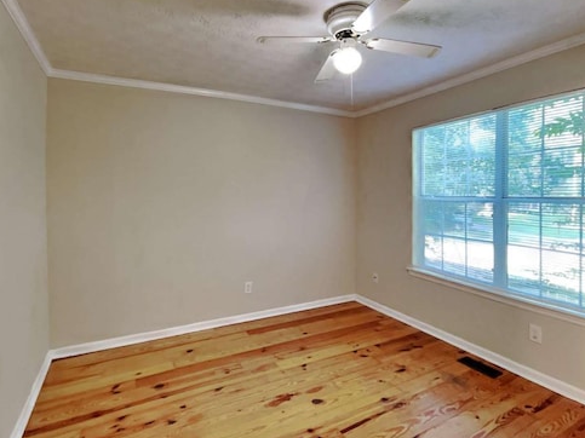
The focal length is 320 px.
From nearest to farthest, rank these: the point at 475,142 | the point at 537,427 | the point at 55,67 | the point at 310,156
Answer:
the point at 537,427
the point at 55,67
the point at 475,142
the point at 310,156

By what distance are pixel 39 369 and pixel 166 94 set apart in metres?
2.39

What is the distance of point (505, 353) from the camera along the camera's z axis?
2.66 meters

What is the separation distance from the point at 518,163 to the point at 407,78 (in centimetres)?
114

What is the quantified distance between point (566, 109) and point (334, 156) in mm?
2164

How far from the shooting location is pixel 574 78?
2147mm

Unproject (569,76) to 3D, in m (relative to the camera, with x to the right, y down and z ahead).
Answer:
(1.86, -0.97, 2.17)

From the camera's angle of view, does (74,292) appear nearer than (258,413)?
No

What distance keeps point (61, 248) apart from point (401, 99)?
11.5 ft

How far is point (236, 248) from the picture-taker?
11.0 feet

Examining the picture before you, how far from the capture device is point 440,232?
3.22 metres

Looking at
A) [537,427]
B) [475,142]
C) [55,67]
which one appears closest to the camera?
[537,427]

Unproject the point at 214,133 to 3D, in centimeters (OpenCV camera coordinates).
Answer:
(-79, -87, 315)

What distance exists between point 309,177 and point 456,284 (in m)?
1.83

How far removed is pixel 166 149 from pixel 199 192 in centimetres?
51

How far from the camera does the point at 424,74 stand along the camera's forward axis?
273 cm

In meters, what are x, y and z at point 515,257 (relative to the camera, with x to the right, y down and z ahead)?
(1.74, 0.28, 2.62)

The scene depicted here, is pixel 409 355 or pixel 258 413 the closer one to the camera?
pixel 258 413

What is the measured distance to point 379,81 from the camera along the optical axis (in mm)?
2914

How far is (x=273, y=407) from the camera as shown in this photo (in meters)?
2.14

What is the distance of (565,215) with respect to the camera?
2.29 metres

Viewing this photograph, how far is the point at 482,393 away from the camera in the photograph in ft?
7.59

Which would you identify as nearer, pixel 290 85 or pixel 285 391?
pixel 285 391
